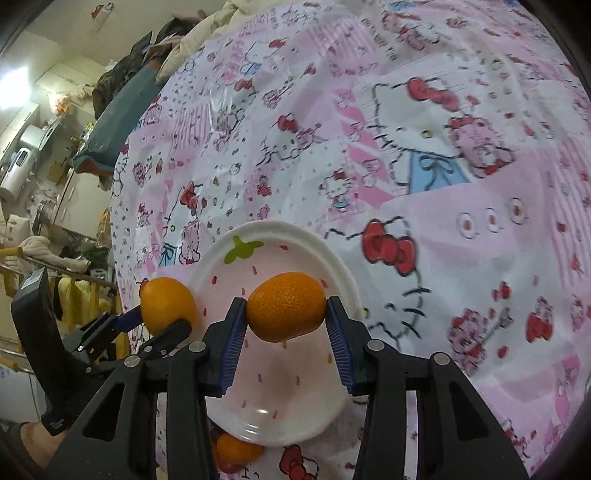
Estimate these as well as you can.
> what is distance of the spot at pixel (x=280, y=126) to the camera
~22.0 centimeters
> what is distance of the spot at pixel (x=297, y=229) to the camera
~17.9 centimeters
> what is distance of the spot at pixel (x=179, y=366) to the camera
~6.3 centimeters
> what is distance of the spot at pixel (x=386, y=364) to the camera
~6.3 centimeters
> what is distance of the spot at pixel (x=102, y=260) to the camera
~167.4 centimeters
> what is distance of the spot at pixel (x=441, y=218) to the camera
~12.7 centimeters
